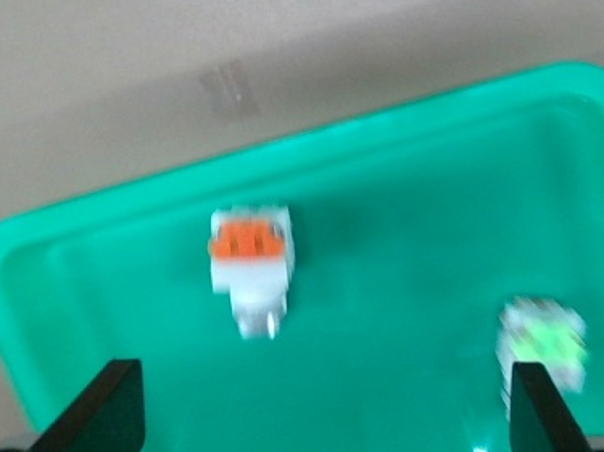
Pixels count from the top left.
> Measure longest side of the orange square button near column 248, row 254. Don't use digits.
six centimetres
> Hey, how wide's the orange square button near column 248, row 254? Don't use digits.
four centimetres
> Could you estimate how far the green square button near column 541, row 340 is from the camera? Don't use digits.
thirty-one centimetres
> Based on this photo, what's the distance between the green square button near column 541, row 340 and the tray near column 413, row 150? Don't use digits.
eleven centimetres
